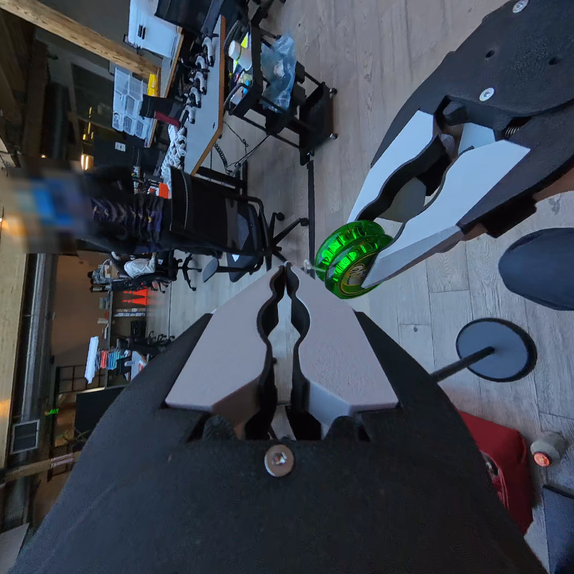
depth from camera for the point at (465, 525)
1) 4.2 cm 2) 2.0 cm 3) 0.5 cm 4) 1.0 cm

1)

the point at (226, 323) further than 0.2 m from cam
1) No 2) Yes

1)

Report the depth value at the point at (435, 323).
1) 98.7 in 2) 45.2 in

2)

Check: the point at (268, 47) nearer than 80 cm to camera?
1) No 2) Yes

1)

